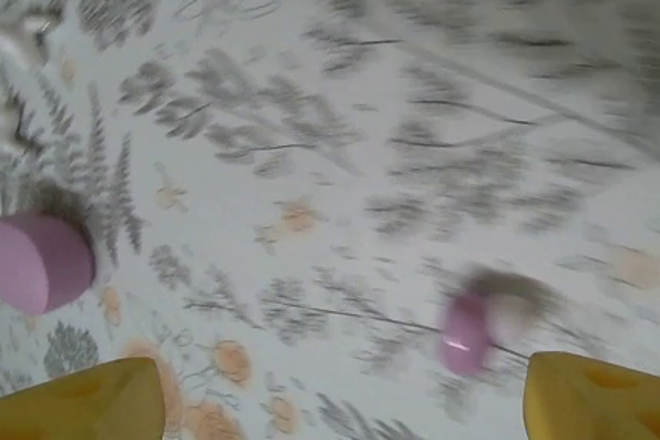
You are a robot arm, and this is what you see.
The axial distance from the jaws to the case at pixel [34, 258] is 14 centimetres.
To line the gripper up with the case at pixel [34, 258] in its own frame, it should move 13 centimetres to the left and 7 centimetres down.
